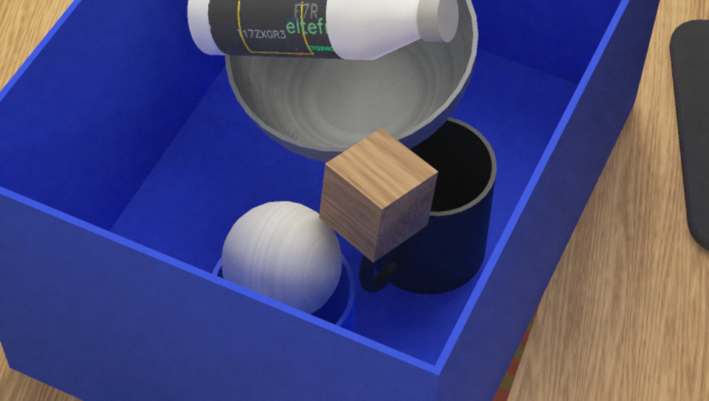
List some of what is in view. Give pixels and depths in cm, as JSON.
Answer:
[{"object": "ball", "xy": [283, 255], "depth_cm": 87.5}]

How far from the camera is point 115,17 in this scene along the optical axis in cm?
96.0

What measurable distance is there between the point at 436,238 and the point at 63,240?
265 millimetres

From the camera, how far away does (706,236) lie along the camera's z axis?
41.96 inches

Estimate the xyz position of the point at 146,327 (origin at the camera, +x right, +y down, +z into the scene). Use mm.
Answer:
(-119, 73, 869)

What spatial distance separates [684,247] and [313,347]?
0.378 metres

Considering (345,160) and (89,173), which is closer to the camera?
(345,160)

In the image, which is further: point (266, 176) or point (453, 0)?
point (266, 176)

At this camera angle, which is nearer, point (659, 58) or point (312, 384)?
point (312, 384)

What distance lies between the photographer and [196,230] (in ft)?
3.524

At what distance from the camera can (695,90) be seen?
114.4 cm

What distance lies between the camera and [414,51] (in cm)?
102.5

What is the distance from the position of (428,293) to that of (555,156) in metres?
0.212

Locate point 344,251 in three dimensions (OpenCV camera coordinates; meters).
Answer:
(-0.007, 0.036, 1.065)

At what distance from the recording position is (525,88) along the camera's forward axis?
1154 millimetres

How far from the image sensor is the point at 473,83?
115.6 cm

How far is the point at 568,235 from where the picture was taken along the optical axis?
1062 mm

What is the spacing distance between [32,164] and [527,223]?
305 mm
